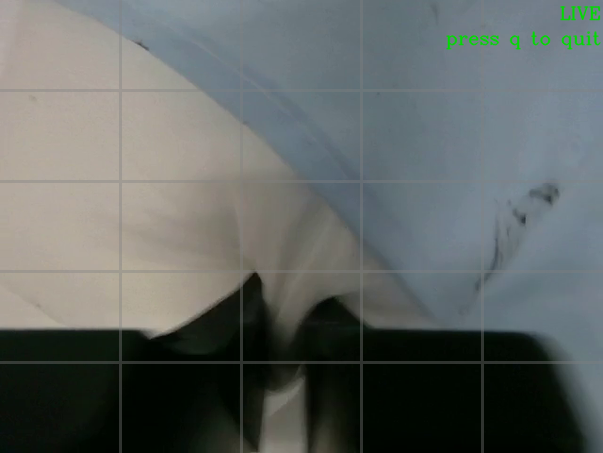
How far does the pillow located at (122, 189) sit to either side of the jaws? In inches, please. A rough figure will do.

2 left

